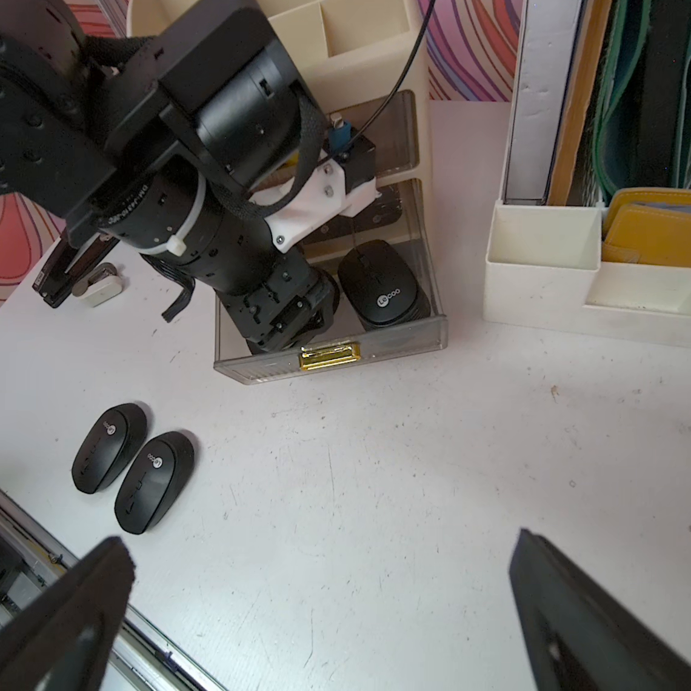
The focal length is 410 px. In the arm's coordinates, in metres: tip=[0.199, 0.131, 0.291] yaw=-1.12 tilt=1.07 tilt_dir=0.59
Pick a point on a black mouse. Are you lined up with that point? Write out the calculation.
Black mouse: at (158, 474)
Spot straight below the gripper: (415, 599)
Error right in the picture ≈ -0.246 m
Error up in the picture ≈ 0.099 m
Picture right, in the arm's axes = (cos(yaw), sin(yaw)) = (cos(-1.12), sin(-1.12)) = (0.436, -0.900)
Picture up, in the arm's axes = (-sin(yaw), cos(yaw)) = (0.900, 0.436)
Move = error right × picture right + error up × picture up = -0.246 × (0.436, -0.900) + 0.099 × (0.900, 0.436) = (-0.018, 0.265) m
Target = tip + move = (0.199, 0.131) + (-0.018, 0.265) = (0.181, 0.396) m
Distance to move = √((-0.018)² + 0.265²) = 0.266 m
Lined up (within 0.02 m)? 0.266 ≥ 0.02, so no
